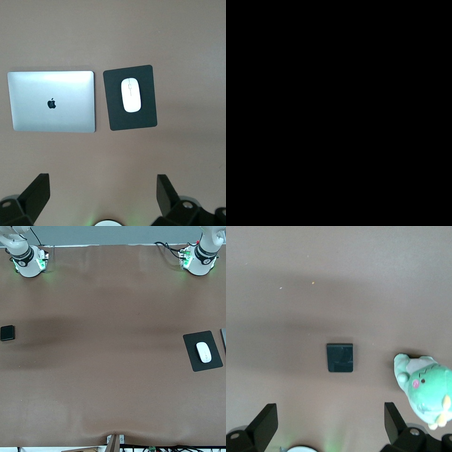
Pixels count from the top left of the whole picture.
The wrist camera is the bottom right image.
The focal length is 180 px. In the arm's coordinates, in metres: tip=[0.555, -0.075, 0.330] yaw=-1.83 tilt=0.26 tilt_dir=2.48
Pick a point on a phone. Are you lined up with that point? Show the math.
Phone: pixel (339, 357)
Going straight down, the gripper lands at: (350, 319)
Error right in the image ≈ -0.026 m
Error up in the image ≈ -0.104 m
Image right, in the arm's axes = (cos(yaw), sin(yaw)) = (cos(-1.83), sin(-1.83)) = (-0.256, -0.967)
Image up, in the arm's axes = (-sin(yaw), cos(yaw)) = (0.967, -0.256)
Move = error right × image right + error up × image up = -0.026 × (-0.256, -0.967) + (-0.104) × (0.967, -0.256) = (-0.094, 0.052) m
Goal = tip + move = (0.555, -0.075) + (-0.094, 0.052) = (0.461, -0.023) m
Length of the move = √((-0.094)² + 0.052²) = 0.107 m
Lined up (within 0.02 m)? 0.107 ≥ 0.02, so no
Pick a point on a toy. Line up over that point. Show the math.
Toy: pixel (433, 390)
Going straight down, the gripper lands at: (350, 319)
Error right in the image ≈ 0.163 m
Error up in the image ≈ -0.092 m
Image right, in the arm's axes = (cos(yaw), sin(yaw)) = (cos(-1.83), sin(-1.83)) = (-0.256, -0.967)
Image up, in the arm's axes = (-sin(yaw), cos(yaw)) = (0.967, -0.256)
Move = error right × image right + error up × image up = 0.163 × (-0.256, -0.967) + (-0.092) × (0.967, -0.256) = (-0.131, -0.134) m
Goal = tip + move = (0.555, -0.075) + (-0.131, -0.134) = (0.424, -0.209) m
Length of the move = √((-0.131)² + (-0.134)²) = 0.187 m
Lined up before the move (within 0.02 m)? 0.187 ≥ 0.02, so no
